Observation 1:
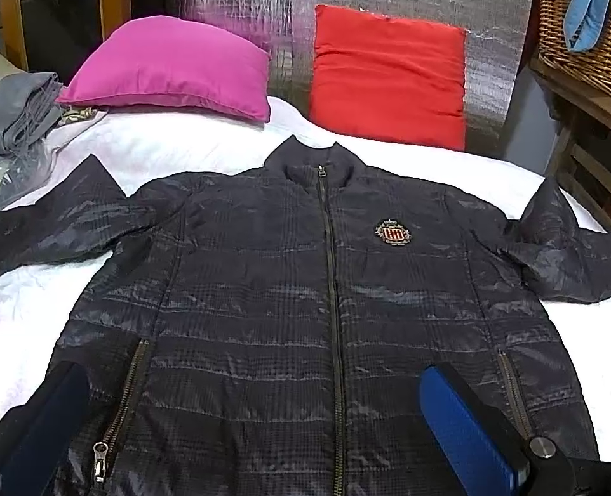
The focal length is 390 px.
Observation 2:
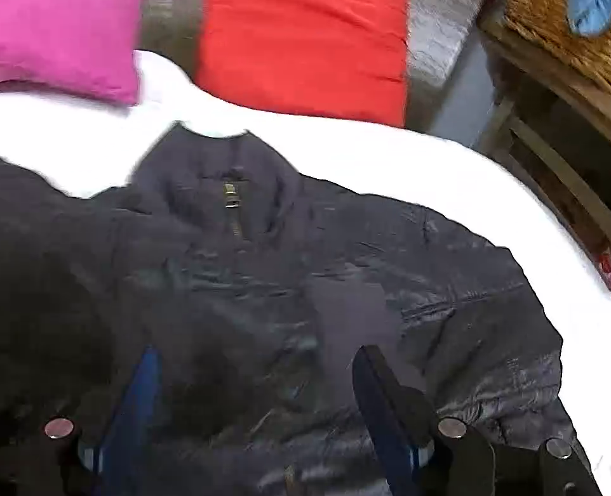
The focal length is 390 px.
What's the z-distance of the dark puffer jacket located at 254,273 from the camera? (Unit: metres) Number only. 0.299
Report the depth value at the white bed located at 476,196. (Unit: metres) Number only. 0.577
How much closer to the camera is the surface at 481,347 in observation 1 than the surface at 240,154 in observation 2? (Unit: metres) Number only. 0.074
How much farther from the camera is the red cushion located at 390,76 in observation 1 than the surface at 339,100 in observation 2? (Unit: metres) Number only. 0.203
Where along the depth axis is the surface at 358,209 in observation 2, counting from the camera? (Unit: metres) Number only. 0.405
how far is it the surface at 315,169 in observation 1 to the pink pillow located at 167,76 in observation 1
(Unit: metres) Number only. 0.300
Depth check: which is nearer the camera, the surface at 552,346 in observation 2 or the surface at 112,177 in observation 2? surface at 552,346 in observation 2
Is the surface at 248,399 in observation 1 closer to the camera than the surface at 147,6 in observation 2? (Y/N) Y
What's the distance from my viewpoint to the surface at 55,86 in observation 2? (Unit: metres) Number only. 0.314
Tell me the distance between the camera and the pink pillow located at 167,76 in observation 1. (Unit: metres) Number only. 0.588
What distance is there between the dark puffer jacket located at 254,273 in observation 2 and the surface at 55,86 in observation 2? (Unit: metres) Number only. 0.282
